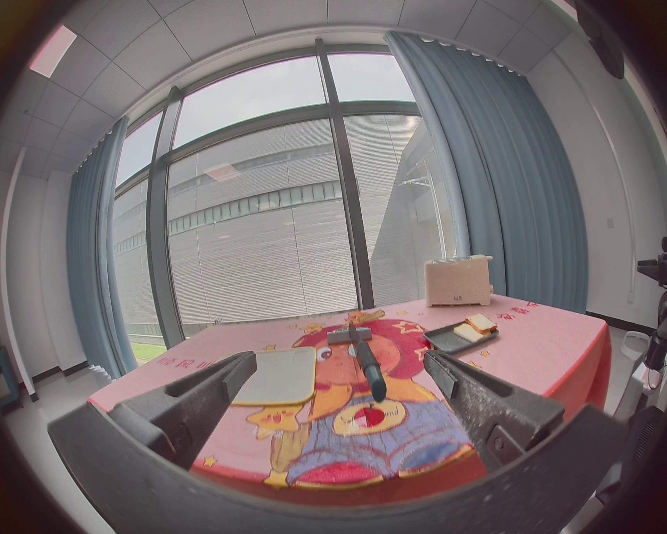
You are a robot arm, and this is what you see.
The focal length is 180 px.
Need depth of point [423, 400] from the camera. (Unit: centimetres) 20.5 cm.
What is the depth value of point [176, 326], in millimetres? 1103 mm.
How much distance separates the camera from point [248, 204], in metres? 1.047 m.
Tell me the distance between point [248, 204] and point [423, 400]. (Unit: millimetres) 1222 mm.
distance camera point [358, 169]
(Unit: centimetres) 101.2 cm.
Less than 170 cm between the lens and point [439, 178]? Yes.
